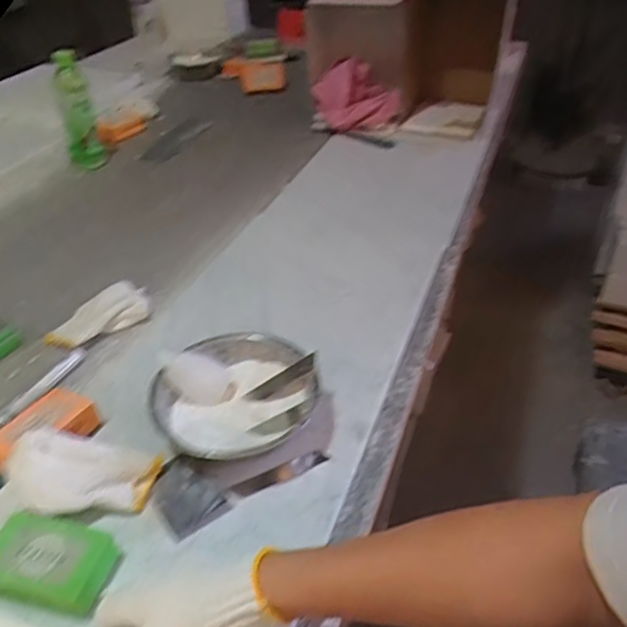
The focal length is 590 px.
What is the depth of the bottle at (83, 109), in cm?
108.9
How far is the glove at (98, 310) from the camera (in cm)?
74.4
